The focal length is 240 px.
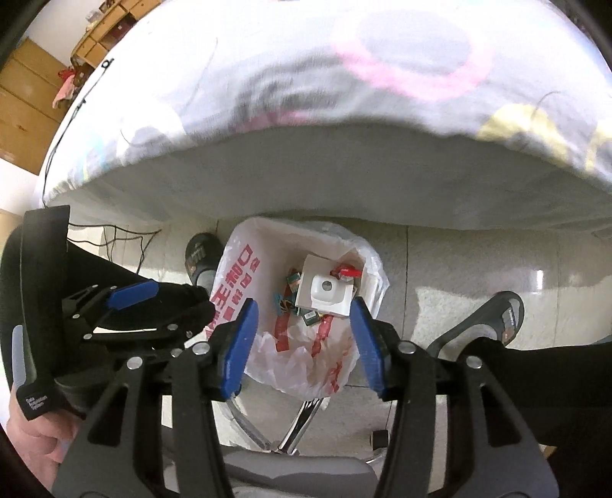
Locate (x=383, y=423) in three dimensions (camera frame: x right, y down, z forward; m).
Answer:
(0.180, 0.417, 0.415)

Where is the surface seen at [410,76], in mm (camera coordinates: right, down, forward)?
(53, -85, 87)

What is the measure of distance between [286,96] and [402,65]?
66mm

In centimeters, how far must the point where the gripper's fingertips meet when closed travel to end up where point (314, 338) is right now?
37.8

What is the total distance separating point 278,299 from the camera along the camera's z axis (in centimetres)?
49.0

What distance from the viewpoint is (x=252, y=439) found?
360 millimetres

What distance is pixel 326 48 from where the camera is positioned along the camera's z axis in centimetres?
9.5

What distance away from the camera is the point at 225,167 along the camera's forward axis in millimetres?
182

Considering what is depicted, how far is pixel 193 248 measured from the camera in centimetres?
55.8

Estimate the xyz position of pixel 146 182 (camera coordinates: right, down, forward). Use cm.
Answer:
(-17.2, -6.8, 20.4)

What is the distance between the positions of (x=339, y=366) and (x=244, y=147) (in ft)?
0.960

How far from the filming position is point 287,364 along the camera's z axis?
0.306 meters

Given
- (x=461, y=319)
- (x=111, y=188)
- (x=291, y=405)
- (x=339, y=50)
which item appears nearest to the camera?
(x=339, y=50)

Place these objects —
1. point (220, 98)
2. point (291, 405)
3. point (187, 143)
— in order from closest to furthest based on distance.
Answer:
point (220, 98)
point (187, 143)
point (291, 405)

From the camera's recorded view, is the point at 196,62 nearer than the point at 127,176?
Yes

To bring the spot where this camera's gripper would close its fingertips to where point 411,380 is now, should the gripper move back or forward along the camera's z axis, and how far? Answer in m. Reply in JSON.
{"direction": "back", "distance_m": 0.072}

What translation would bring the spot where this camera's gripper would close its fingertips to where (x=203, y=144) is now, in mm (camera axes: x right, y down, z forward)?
(-74, -108, 14)

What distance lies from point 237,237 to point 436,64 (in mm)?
324

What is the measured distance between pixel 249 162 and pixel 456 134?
14.7cm

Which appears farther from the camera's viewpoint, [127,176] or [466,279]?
[466,279]

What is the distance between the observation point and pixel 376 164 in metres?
0.156

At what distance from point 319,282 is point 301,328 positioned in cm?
13.3

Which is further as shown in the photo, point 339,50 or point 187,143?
point 187,143

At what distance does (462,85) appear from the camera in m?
0.081

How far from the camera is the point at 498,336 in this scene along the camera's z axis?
0.319 metres

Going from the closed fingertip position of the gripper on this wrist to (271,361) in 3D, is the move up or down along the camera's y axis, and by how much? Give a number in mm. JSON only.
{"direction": "down", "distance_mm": 127}

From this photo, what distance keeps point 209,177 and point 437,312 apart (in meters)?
0.492
